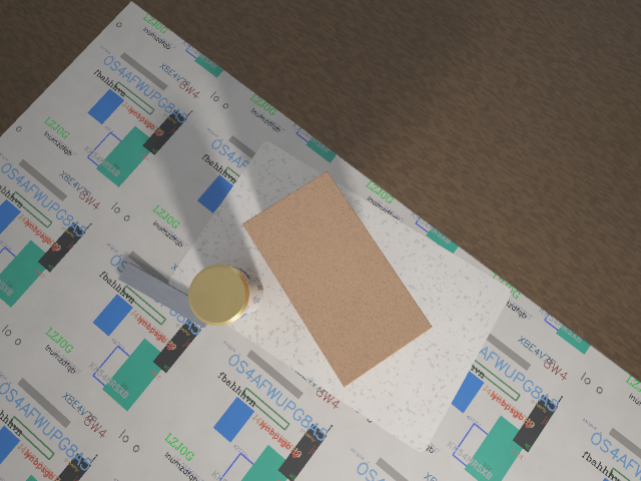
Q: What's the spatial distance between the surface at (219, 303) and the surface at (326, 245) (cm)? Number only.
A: 17.4
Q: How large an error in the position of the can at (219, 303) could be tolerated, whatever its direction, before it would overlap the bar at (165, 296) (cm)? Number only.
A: 0.8
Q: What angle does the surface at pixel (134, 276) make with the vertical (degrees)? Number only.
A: 90
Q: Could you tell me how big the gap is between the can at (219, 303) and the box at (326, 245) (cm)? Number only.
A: 4.2
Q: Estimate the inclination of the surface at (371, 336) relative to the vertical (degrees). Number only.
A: 90
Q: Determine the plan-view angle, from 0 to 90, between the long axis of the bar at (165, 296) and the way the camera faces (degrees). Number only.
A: 61
